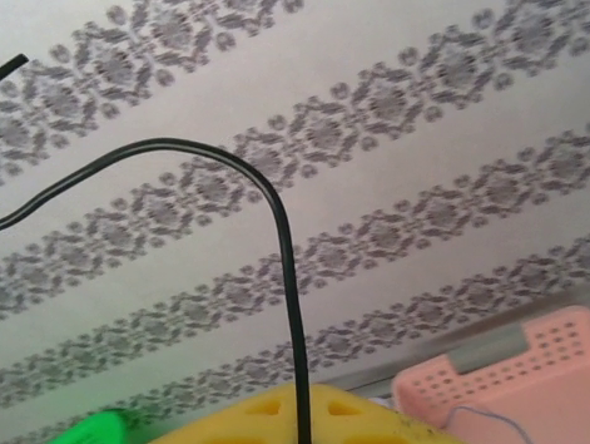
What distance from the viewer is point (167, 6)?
0.365m

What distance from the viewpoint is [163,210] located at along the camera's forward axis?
0.483 meters

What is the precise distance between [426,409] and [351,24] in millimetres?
401

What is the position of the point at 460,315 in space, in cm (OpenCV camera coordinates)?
(19.3, 10.9, 57.1)

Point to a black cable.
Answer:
(291, 256)

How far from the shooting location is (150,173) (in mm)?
457

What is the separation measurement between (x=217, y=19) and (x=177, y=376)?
0.468 meters

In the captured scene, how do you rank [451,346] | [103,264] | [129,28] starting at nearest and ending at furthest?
[129,28], [103,264], [451,346]

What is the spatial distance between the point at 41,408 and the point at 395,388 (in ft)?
1.697

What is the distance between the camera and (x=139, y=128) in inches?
16.86

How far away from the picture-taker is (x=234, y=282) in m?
0.543

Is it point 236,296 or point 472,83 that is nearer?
point 472,83

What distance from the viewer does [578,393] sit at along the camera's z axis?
1.600 feet

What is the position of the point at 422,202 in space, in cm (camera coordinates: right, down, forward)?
(12.3, -1.9, 47.2)

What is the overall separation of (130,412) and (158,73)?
518 millimetres

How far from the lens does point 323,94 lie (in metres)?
0.406

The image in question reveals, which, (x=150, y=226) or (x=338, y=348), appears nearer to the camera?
(x=150, y=226)

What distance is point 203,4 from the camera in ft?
1.190
